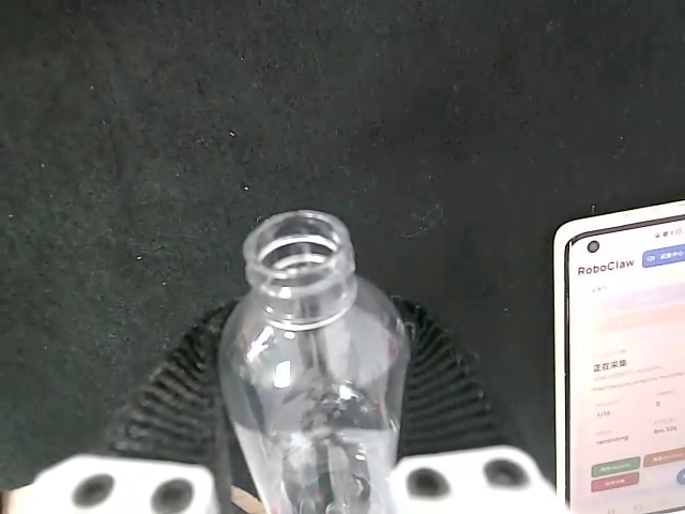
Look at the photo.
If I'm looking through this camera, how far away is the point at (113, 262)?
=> I'd estimate 18.7 centimeters.
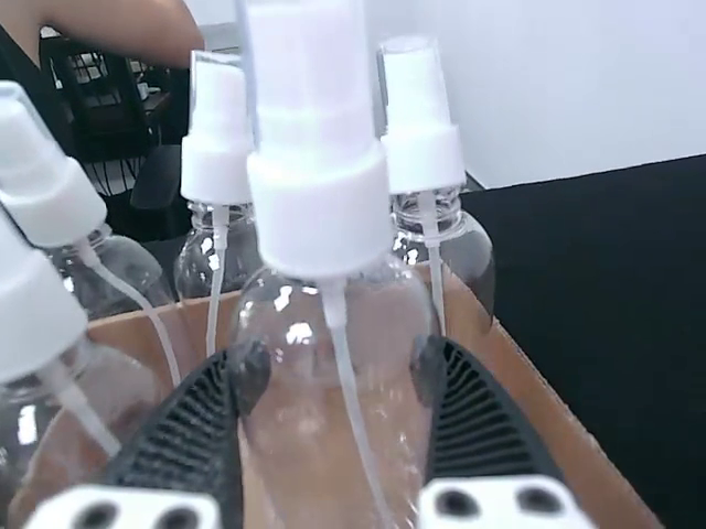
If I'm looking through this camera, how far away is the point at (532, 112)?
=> I'd estimate 78.0 centimeters.
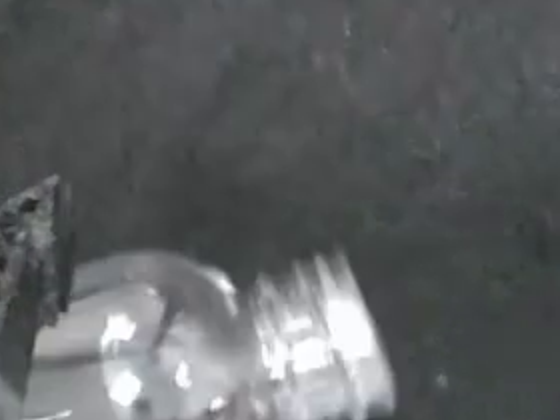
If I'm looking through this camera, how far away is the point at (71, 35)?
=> I'd estimate 13.5 centimeters.
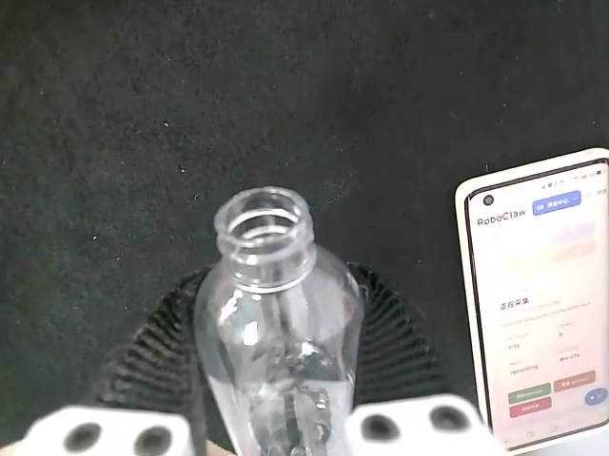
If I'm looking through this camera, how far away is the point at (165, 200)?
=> I'd estimate 19.0 centimeters.
